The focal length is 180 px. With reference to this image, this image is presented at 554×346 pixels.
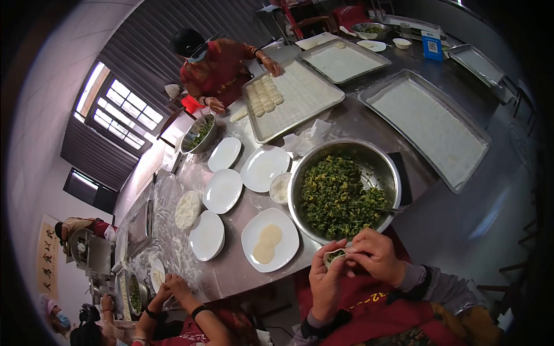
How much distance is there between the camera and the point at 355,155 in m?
0.483

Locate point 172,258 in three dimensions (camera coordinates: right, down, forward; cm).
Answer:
(-49.6, 33.6, 69.4)

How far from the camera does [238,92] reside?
95.5 cm

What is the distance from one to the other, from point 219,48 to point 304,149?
829mm

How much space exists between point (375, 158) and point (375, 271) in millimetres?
300

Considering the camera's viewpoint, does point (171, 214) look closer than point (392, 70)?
No

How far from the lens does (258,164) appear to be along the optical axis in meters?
0.618

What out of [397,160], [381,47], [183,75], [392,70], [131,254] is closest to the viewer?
[397,160]

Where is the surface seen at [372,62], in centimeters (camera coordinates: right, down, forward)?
(45.8, -60.4, 59.9)

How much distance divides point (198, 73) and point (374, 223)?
112.4 centimetres

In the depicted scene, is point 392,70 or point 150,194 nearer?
point 392,70

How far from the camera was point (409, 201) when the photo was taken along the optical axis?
1.240 ft

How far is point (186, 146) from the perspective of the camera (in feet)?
3.018

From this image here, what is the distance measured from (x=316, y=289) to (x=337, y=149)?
1.353 feet

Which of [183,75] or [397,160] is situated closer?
[397,160]

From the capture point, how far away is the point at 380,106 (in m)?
0.515

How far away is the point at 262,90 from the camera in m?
0.840

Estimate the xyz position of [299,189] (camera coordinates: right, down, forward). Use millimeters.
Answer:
(64, 3, 493)

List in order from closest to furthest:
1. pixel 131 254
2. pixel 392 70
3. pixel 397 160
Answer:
1. pixel 397 160
2. pixel 392 70
3. pixel 131 254

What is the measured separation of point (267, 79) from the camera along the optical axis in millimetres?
851

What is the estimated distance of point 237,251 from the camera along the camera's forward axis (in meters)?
0.570

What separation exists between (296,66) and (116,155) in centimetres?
377.2

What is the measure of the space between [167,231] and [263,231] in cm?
59.3
